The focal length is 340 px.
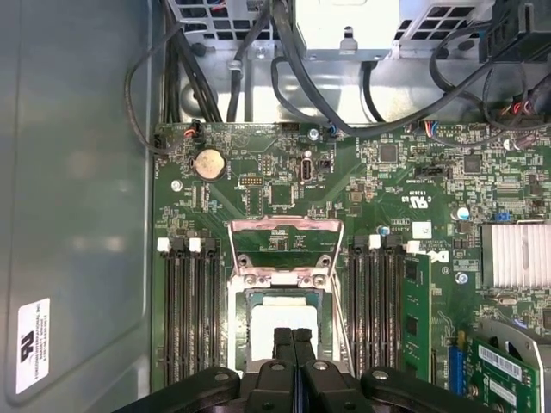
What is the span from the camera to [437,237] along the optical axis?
0.762 ft

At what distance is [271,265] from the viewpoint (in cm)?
23.2

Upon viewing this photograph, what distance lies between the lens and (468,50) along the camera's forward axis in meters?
0.253

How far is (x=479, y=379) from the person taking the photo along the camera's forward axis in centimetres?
20.0

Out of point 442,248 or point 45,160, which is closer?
point 45,160

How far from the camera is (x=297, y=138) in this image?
0.237m

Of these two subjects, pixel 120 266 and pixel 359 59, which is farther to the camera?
pixel 120 266

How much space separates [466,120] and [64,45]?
25.2 cm

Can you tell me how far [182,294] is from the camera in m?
0.230

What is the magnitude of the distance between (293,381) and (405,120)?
18.7cm

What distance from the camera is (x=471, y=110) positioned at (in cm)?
24.7

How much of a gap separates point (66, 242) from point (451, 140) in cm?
23.9

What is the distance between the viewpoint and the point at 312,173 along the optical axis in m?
0.235

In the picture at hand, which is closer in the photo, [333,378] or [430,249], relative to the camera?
[333,378]

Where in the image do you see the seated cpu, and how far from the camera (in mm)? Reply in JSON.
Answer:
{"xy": [257, 323], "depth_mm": 223}

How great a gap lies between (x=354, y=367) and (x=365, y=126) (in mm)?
165

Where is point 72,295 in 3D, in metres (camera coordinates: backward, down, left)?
(-0.148, 0.037, 0.088)

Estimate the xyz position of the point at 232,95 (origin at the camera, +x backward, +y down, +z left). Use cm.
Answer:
(-25.2, -8.5, 3.0)
